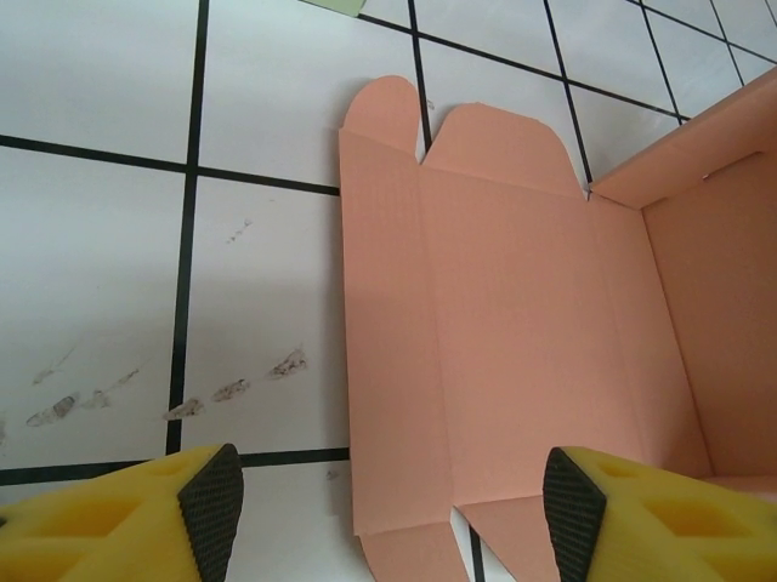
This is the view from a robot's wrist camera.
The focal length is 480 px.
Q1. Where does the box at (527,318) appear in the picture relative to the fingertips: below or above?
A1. above

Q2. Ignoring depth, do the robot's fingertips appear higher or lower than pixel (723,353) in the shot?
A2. lower

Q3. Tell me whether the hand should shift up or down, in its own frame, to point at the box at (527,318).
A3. down

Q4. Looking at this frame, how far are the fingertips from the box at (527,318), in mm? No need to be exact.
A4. 134

